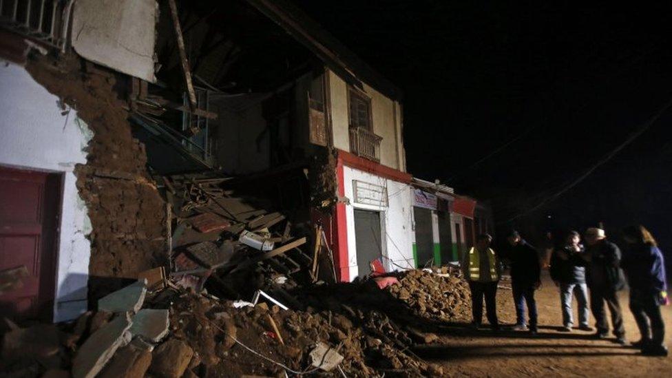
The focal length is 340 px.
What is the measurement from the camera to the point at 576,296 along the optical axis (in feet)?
21.2

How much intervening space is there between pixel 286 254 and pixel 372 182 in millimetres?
3948

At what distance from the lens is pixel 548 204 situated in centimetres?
3080

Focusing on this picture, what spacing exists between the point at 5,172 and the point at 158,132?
268 centimetres

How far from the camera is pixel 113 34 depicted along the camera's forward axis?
516cm

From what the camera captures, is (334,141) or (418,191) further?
(418,191)

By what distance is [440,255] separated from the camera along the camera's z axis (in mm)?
15797

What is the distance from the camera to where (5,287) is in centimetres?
380

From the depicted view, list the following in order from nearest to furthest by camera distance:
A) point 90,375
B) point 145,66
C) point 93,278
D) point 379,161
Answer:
point 90,375
point 93,278
point 145,66
point 379,161

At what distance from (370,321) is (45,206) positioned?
17.0 feet

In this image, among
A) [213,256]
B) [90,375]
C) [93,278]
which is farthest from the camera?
[213,256]

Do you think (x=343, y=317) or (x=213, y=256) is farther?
(x=213, y=256)

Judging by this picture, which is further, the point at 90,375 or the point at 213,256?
the point at 213,256

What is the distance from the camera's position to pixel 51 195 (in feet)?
14.2

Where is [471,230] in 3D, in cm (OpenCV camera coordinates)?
(838, 255, 2089)

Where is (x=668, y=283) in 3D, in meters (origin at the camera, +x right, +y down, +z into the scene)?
(12.60, 3.57, 12.83)

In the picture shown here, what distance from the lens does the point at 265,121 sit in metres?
12.0

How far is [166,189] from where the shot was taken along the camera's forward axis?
29.8 feet

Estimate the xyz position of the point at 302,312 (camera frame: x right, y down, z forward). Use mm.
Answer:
(-550, 2040, 5578)

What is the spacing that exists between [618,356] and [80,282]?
7.70 metres

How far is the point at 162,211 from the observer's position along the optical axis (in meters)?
5.29

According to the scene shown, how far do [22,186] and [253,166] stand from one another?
26.2ft

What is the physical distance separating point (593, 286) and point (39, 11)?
9.41 metres
